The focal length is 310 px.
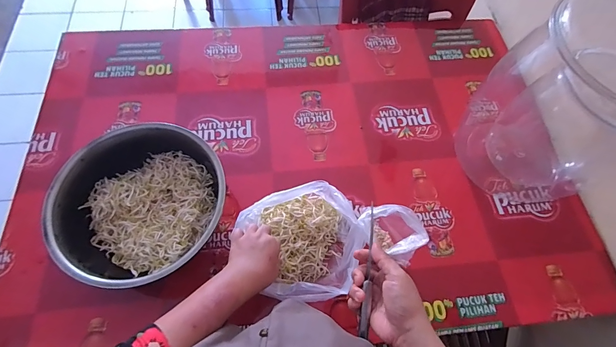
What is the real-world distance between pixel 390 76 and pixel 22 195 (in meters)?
0.869

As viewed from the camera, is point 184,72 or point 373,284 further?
point 184,72

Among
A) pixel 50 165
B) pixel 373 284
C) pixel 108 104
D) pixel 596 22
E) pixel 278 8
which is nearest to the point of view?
pixel 373 284

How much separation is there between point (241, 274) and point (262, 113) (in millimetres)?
432

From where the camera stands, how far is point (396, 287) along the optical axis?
380 millimetres

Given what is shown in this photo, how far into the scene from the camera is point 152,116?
74.5 cm

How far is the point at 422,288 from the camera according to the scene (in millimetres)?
605

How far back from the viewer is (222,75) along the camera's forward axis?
804 mm

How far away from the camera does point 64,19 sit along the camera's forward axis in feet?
5.866

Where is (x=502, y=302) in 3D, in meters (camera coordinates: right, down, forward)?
(0.370, 0.245, 0.598)

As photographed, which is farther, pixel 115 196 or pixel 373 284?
pixel 115 196

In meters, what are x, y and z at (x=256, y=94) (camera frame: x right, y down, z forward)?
(-0.130, -0.199, 0.790)

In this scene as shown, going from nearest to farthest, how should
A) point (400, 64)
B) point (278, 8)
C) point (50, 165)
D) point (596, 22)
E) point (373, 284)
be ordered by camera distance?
point (373, 284) → point (596, 22) → point (50, 165) → point (400, 64) → point (278, 8)

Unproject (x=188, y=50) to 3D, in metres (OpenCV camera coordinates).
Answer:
(-0.314, -0.321, 0.823)

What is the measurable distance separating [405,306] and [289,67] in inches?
25.64

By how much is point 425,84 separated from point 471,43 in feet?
0.686

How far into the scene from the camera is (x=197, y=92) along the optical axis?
785mm

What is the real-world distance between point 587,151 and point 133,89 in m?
1.053

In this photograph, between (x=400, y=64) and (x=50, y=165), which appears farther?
(x=400, y=64)

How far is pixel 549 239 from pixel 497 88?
34.0 cm

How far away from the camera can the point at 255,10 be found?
1868mm

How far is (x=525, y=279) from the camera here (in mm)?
615

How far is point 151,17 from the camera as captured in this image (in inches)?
73.82
